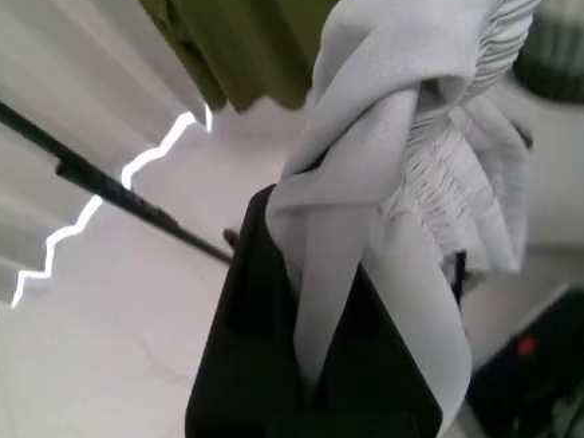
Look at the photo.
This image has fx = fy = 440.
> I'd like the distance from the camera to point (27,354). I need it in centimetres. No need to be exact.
139 centimetres
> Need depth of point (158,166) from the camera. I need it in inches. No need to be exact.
59 inches
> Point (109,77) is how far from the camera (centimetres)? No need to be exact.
125 centimetres
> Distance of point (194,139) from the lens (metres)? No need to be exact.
1.50 metres
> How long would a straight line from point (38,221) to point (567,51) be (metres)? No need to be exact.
1.58 metres
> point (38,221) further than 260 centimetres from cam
no
